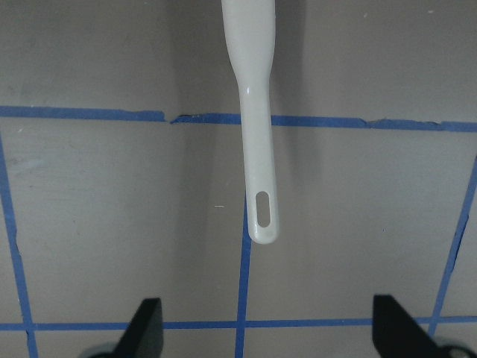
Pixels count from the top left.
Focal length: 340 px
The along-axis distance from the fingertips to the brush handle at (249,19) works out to 10.0 centimetres.
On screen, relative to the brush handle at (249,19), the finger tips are lower.
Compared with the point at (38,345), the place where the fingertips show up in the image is higher.
